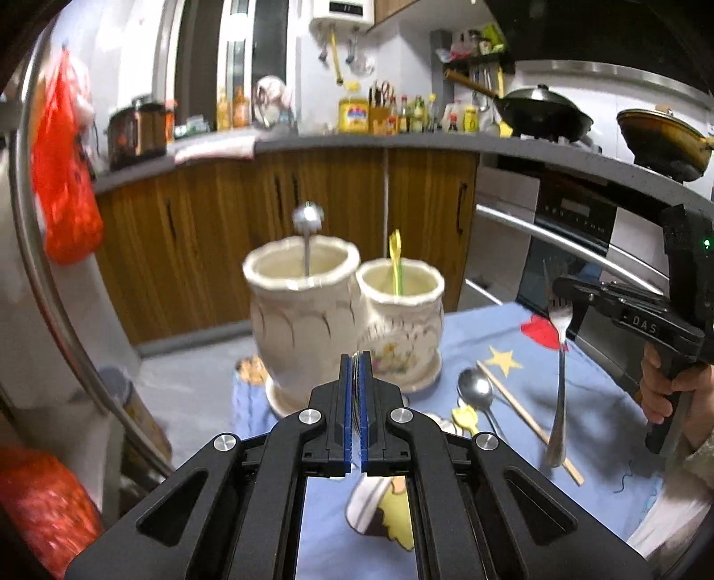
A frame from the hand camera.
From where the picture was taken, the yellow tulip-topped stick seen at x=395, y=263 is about 0.27 m away.
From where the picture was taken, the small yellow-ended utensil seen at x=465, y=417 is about 0.24 m away.
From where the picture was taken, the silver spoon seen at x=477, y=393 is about 0.26 m away.
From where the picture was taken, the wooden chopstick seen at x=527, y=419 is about 0.22 m away.
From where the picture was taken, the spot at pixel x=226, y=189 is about 0.82 m away.
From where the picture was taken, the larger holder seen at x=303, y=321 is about 0.17 m away.
